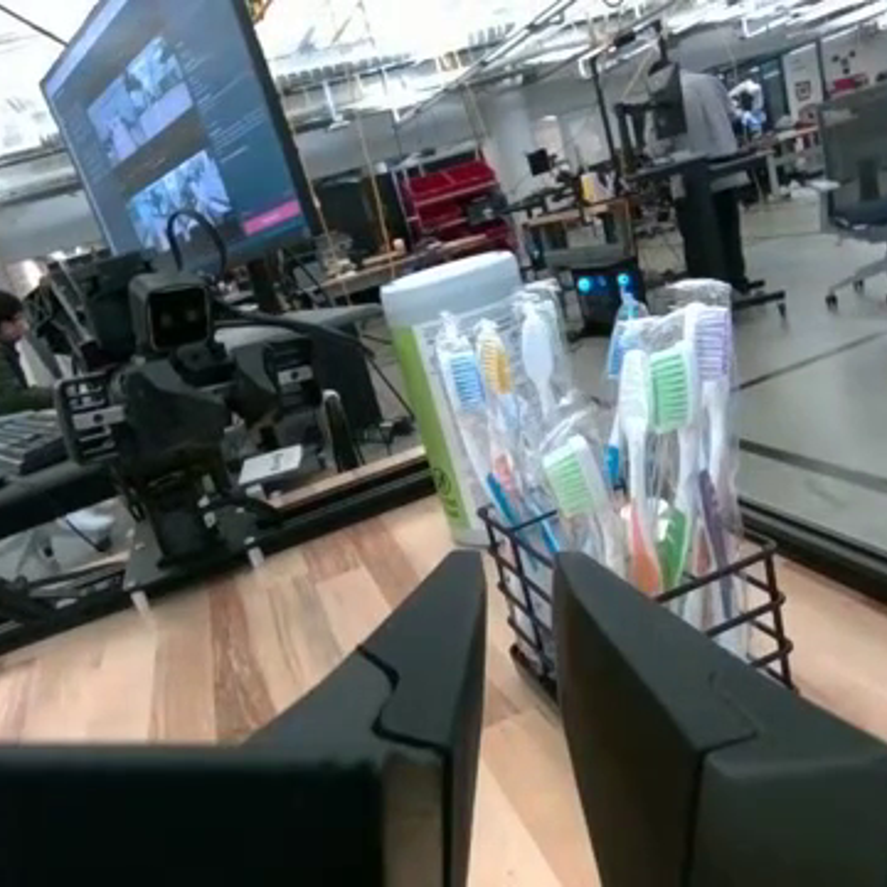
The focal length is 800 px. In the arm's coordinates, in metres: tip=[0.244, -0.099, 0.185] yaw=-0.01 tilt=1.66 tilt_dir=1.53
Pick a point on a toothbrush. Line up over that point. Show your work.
Toothbrush: at (634, 405)
Going straight down, the gripper lands: below the picture
Gap right in the picture ≈ 0.057 m
Gap up in the picture ≈ 0.201 m
Picture right, in the arm's axes = (cos(yaw), sin(yaw)) = (cos(-0.01), sin(-0.01)) = (1.000, -0.010)
Picture up, in the arm's axes = (-sin(yaw), cos(yaw)) = (0.010, 1.000)
Move = gap right * picture right + gap up * picture up = 0.057 * (1.000, -0.010) + 0.201 * (0.010, 1.000) = (0.059, 0.200) m
Target = tip + move = (0.244, -0.099) + (0.059, 0.200) = (0.303, 0.101) m
Length of the move = sqrt(0.059^2 + 0.200^2) = 0.209 m
Lined up to begin with (within 0.02 m)? 0.209 >= 0.02, so no
